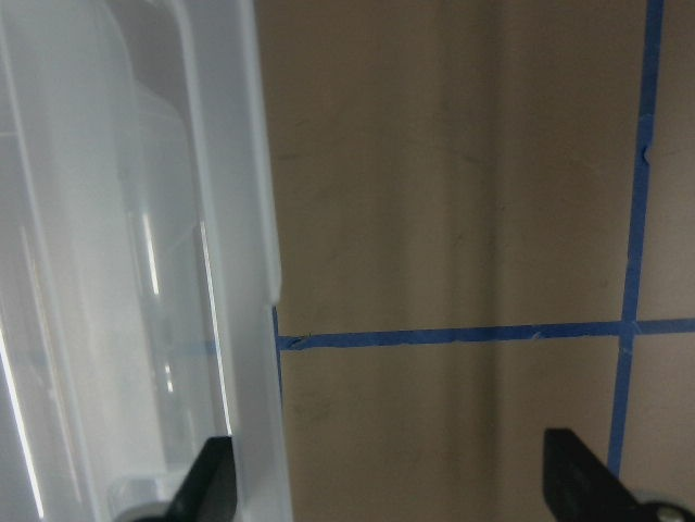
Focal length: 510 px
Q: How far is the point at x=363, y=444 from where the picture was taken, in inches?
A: I'd say 13.8 in.
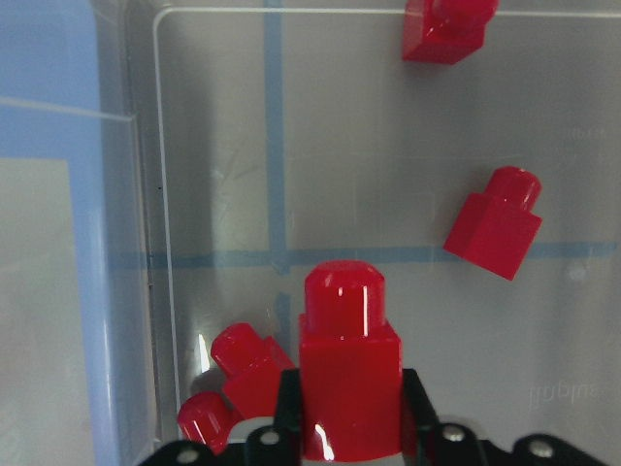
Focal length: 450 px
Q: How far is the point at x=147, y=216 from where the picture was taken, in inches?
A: I'd say 9.9 in.
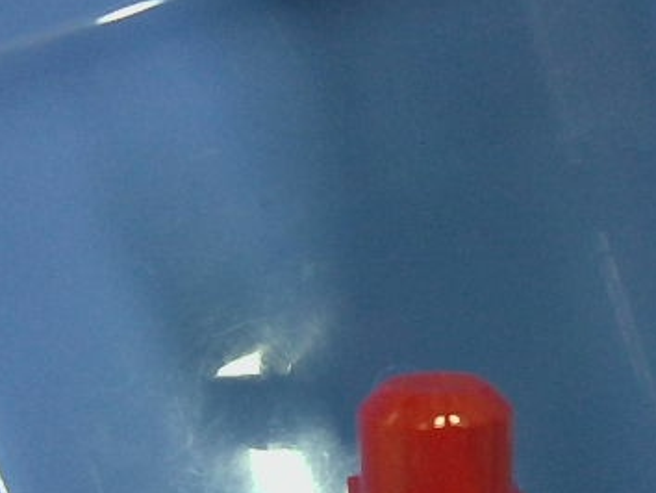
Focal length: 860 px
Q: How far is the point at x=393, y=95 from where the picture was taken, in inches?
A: I'd say 9.0 in.
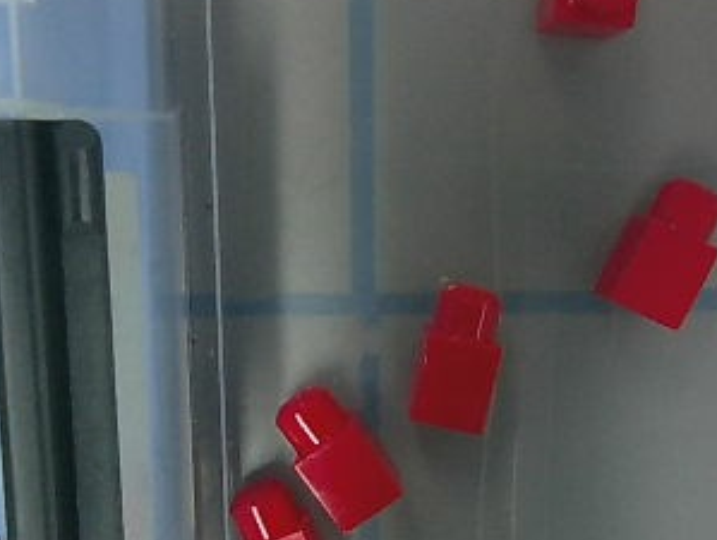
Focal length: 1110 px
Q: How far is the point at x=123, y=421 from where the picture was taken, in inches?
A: I'd say 12.7 in.
